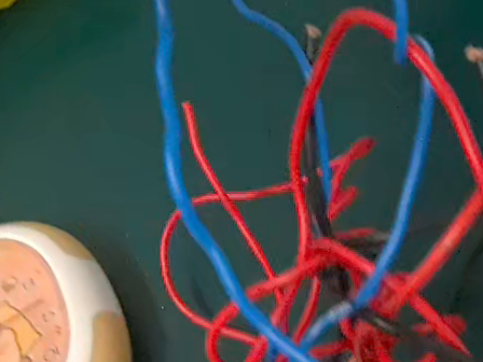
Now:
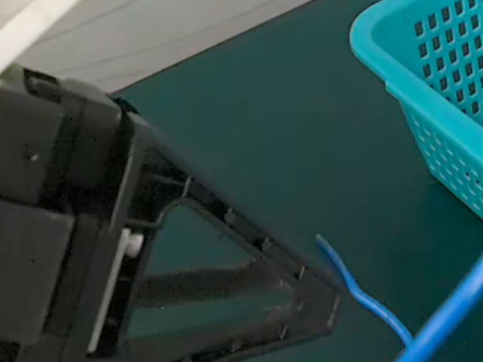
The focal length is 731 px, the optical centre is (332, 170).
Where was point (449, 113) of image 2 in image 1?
out of view
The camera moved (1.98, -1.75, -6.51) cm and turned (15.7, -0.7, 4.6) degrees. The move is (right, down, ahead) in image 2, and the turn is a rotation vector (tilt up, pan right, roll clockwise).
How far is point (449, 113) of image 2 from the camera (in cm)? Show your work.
Match in image 1: out of view, so can't triangulate
Depth: about 36.2 cm
